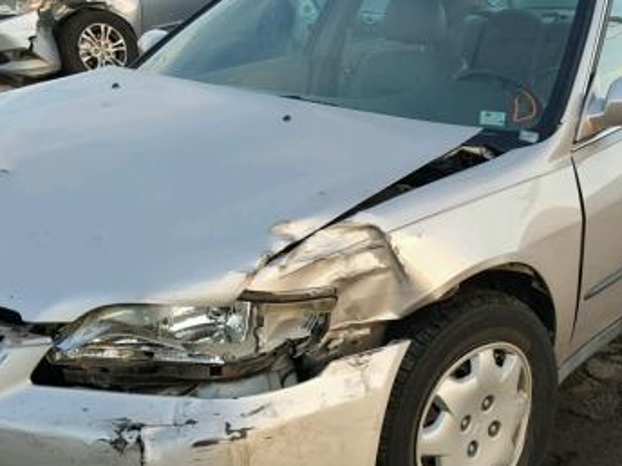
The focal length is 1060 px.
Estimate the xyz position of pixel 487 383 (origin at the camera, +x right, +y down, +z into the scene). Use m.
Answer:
(0.47, 0.40, 2.84)

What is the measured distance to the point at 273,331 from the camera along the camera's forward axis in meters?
2.42

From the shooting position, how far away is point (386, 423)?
101 inches

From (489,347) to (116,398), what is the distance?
104 cm

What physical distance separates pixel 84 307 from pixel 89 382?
17cm

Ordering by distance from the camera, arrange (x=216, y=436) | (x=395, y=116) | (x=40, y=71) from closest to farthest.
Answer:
(x=216, y=436), (x=395, y=116), (x=40, y=71)

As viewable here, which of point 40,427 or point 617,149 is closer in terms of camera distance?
point 40,427

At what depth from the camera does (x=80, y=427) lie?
7.42ft

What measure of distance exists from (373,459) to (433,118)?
48.1 inches

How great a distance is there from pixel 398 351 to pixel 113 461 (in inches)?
28.5

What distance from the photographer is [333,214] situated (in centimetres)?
258

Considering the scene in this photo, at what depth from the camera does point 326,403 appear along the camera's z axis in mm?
2389

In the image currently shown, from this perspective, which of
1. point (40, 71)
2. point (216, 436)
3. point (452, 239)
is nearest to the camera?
point (216, 436)

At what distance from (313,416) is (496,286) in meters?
0.84

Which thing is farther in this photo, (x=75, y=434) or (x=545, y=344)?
(x=545, y=344)

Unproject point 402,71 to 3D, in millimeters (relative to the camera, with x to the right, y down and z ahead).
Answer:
(304, -538, 3554)

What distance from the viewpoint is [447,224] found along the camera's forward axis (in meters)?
2.72

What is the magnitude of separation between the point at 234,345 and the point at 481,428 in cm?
84

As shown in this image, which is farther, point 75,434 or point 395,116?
point 395,116

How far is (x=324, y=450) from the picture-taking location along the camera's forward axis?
241 centimetres

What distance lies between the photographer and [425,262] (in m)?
2.63

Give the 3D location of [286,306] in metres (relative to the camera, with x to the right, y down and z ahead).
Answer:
(-0.06, 0.17, 2.42)

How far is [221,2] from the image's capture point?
4.31m
